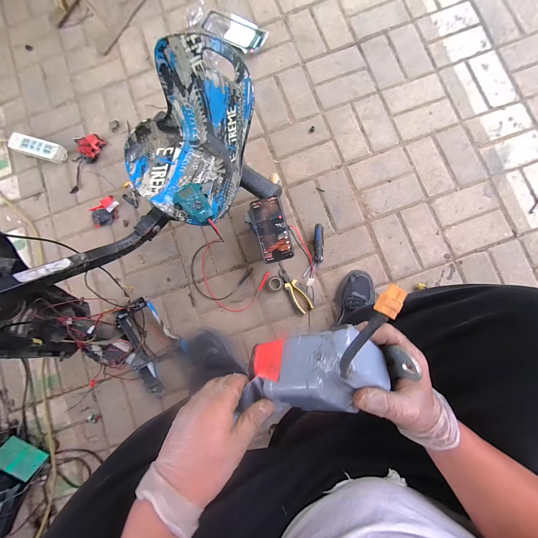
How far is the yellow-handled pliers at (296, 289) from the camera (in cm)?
69.8
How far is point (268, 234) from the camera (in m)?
0.575
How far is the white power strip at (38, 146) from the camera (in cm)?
79.4
